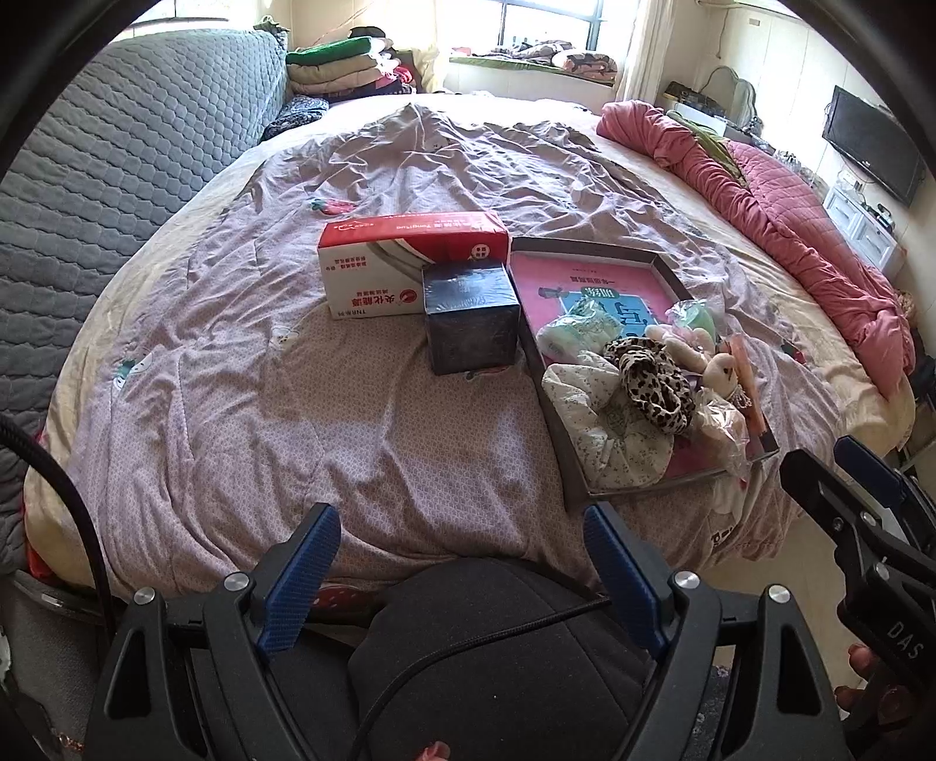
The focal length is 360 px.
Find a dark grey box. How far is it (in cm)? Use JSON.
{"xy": [472, 307], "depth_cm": 26.7}
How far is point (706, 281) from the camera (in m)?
0.40
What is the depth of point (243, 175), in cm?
58.7
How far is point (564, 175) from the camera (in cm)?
59.9
